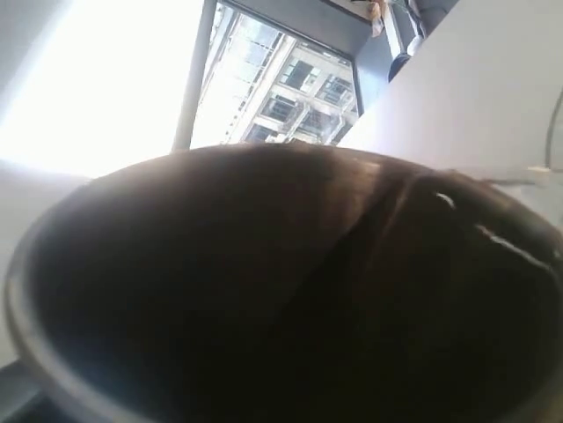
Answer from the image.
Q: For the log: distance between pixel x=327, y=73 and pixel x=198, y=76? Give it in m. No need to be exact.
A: 1.14
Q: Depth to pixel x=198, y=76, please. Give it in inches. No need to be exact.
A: 57
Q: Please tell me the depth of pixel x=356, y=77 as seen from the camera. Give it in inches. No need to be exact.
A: 84
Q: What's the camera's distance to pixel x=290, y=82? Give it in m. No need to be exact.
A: 2.49
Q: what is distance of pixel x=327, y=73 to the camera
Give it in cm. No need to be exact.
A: 242
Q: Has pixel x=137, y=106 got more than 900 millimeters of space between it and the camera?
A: yes
